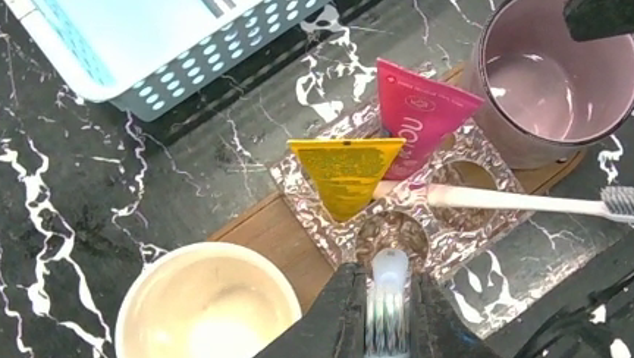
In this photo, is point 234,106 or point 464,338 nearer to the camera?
point 464,338

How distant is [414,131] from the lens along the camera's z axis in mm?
295

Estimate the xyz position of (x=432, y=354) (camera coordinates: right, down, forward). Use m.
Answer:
(0.017, 0.026, 0.091)

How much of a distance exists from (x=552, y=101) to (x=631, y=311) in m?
0.154

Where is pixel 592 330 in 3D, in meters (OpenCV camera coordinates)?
(0.186, 0.103, 0.406)

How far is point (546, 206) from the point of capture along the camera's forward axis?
0.932 ft

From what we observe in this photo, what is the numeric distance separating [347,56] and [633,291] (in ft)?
0.840

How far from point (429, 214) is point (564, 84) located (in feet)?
0.509

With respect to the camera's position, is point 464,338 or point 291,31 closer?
point 464,338

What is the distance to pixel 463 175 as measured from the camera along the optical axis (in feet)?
1.050

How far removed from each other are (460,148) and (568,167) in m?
0.120

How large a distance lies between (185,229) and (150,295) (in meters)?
0.130

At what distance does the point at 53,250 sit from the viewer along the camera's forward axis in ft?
1.391

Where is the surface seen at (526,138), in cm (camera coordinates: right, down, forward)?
(10.8, -2.1, 31.7)

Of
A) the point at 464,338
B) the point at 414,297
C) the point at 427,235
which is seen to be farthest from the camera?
the point at 427,235

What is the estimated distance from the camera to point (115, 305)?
41.6cm

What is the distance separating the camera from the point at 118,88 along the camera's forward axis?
0.356 m

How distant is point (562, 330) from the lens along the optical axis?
407mm

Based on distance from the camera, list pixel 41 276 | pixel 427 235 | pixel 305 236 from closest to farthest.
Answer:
1. pixel 427 235
2. pixel 305 236
3. pixel 41 276

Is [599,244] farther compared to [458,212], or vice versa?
[599,244]

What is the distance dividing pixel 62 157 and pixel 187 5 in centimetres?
13.0

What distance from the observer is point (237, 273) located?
11.81 inches

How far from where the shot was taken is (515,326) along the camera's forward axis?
409mm
